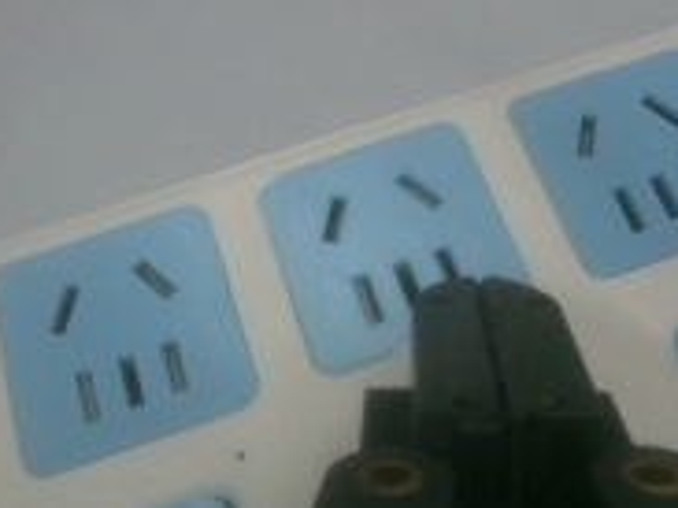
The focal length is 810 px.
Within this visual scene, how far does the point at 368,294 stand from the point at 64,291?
0.046 metres

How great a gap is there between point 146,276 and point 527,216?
0.057m

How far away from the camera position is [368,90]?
0.174 metres

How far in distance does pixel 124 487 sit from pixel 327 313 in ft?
0.116

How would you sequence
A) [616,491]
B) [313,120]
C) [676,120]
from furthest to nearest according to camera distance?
1. [313,120]
2. [676,120]
3. [616,491]

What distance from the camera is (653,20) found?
0.175m

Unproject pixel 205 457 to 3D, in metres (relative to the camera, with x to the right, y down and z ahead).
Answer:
(-0.017, 0.027, 0.107)

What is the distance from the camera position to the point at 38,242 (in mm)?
130

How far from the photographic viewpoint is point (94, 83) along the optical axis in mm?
181

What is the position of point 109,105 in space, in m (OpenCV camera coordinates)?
(-0.048, -0.031, 0.178)

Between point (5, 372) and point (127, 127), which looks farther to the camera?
point (127, 127)

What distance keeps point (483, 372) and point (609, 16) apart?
0.125 metres

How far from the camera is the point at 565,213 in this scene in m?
0.118

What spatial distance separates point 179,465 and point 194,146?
83mm

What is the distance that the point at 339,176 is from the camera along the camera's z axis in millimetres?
128

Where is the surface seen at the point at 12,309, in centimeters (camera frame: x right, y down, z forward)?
(-4.8, 0.8, 12.3)

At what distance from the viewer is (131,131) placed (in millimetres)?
175

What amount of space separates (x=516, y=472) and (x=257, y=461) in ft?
0.138

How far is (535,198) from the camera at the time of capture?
4.74 inches

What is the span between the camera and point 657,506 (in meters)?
0.063

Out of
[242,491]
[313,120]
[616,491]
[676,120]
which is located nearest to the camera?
[616,491]

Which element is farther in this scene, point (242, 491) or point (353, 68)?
point (353, 68)

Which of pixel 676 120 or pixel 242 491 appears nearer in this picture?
pixel 242 491
